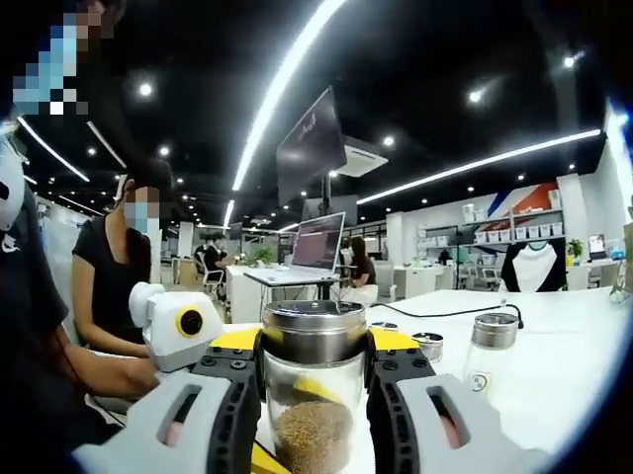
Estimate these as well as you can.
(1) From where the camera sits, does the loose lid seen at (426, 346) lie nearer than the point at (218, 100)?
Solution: Yes
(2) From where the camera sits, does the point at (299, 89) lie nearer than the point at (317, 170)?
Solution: No
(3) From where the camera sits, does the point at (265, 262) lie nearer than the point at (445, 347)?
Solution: No
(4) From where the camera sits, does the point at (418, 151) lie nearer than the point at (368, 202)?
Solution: Yes
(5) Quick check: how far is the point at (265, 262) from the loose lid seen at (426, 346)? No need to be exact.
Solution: 10 feet
